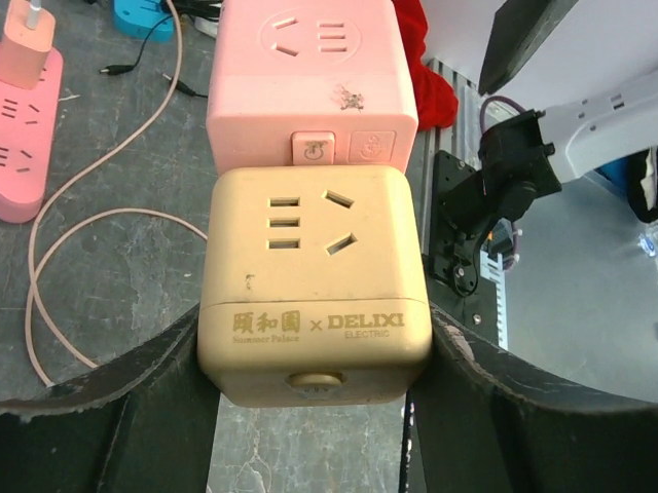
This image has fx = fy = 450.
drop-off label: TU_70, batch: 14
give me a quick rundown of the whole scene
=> A cream cube socket sits between two dark gripper fingers, with a pink cube right behind it. A pink power strip, a pale cable and a blue item are on the worn grey surface to the left. On the right there's a red cloth and what looks like white and black robot hardware.
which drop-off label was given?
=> The drop-off label is TU_70.
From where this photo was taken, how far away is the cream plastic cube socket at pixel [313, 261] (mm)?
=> 109
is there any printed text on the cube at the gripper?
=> Yes, there's gold lettering along the lower part of its face.
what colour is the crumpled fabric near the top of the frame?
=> It's red.
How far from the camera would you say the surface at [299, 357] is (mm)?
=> 99
